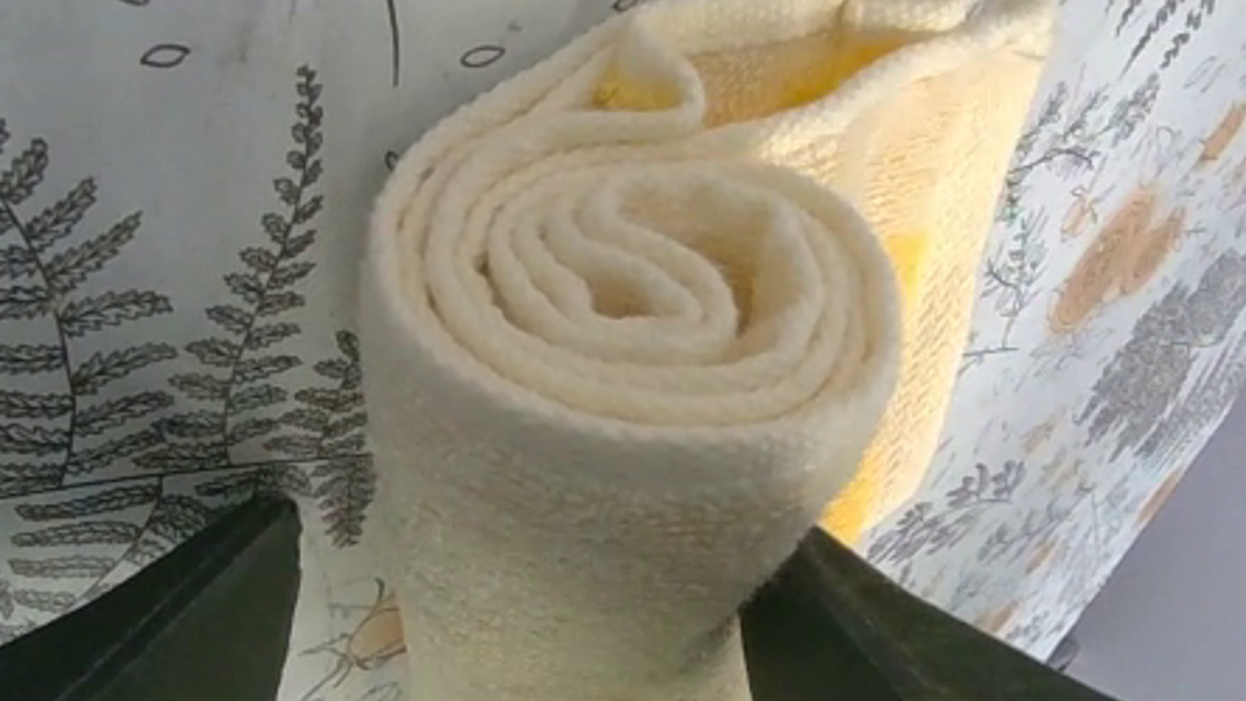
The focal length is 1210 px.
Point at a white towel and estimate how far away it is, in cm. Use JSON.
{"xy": [635, 307], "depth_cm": 11.8}
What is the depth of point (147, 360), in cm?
12.2
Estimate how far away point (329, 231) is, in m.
0.129
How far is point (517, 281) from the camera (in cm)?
11.5
